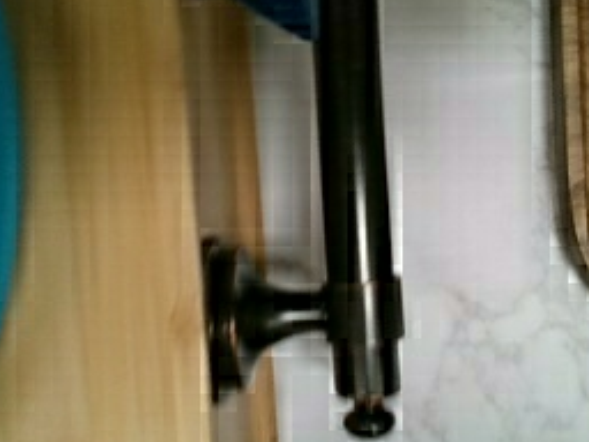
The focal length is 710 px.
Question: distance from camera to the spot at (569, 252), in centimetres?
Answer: ~29.6 centimetres

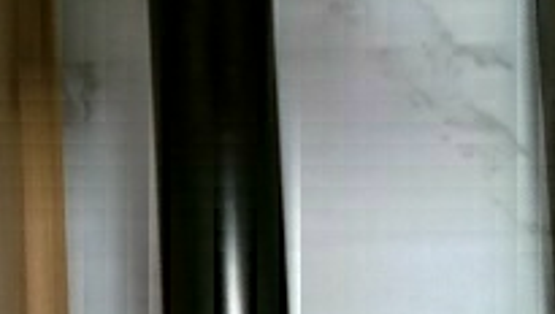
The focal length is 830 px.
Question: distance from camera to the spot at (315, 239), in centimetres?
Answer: ~22.4 centimetres

